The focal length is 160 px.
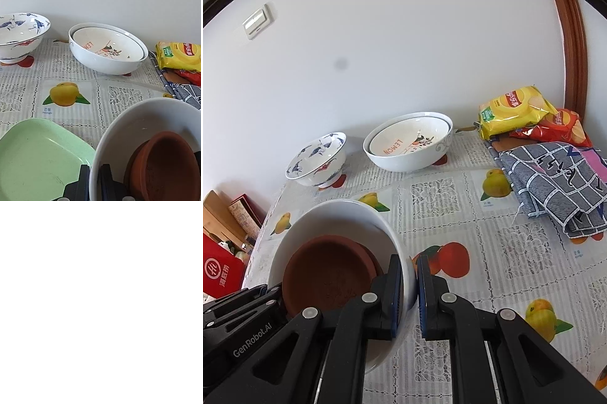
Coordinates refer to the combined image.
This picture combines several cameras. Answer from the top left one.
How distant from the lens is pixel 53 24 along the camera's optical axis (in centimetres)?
43.1

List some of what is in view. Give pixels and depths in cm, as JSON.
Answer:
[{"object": "green plate", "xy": [33, 169], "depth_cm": 19.3}, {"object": "blue-patterned bowl", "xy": [12, 36], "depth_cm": 37.3}, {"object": "large white bowl", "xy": [153, 118], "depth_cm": 12.6}]

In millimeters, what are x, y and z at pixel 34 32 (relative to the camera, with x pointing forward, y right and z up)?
(382, -168, 184)

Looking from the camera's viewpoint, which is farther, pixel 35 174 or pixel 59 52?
pixel 59 52

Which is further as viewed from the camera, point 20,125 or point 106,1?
point 106,1

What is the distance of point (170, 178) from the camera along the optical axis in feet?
0.370

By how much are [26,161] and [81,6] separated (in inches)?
16.34

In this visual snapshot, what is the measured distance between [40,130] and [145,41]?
46.1 centimetres

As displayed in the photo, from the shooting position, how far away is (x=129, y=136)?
0.371 feet

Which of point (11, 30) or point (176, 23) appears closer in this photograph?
point (11, 30)

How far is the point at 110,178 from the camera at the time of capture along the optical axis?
0.085 meters

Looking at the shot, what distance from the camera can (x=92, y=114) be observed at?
0.300 m

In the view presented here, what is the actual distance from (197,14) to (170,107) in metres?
0.549

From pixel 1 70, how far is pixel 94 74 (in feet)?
0.713

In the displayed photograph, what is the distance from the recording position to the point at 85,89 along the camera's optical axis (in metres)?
0.327

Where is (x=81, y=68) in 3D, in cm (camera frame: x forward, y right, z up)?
(38.6, -4.5, 7.8)

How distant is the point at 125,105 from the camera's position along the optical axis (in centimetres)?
34.0

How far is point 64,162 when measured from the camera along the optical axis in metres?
0.211
